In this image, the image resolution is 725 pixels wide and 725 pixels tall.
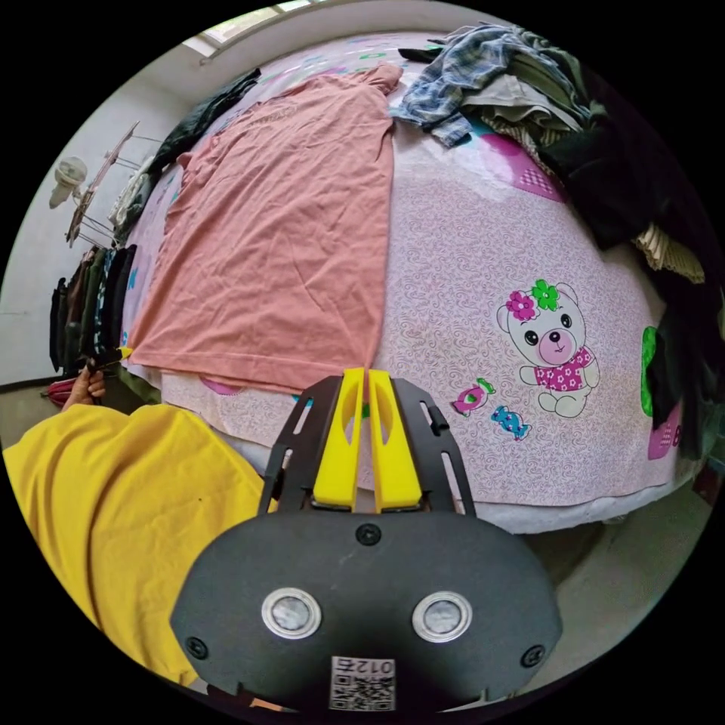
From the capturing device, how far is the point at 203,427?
20.4 centimetres

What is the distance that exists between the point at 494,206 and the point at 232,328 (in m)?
0.31

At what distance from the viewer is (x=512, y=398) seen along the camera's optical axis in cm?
15.4

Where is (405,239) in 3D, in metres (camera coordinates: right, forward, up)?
(0.037, 0.173, 0.120)

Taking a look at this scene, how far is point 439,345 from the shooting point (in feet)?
0.55

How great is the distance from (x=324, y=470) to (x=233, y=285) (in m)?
0.25

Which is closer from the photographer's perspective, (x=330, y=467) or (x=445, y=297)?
(x=330, y=467)

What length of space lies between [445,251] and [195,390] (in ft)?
1.12

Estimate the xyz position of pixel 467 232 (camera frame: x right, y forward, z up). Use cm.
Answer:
(9.5, 15.8, 12.5)

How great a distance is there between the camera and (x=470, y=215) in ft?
0.51

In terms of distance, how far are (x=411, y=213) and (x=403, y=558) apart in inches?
9.42

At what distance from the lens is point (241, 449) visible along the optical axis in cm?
22.0

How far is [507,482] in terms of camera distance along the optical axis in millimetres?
155

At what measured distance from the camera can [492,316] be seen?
158 mm

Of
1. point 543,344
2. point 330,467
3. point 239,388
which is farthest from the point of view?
point 239,388

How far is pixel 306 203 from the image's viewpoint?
0.633 ft

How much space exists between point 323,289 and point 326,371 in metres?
0.08

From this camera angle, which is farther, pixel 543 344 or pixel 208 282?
pixel 208 282

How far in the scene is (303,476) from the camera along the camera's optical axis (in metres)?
0.06

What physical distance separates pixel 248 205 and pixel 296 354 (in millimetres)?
232

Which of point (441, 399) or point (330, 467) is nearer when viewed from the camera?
point (330, 467)

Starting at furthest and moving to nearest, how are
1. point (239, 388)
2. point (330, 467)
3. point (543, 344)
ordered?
point (239, 388), point (543, 344), point (330, 467)

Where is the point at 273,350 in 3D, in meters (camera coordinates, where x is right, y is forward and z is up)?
(-0.092, 0.201, 0.019)
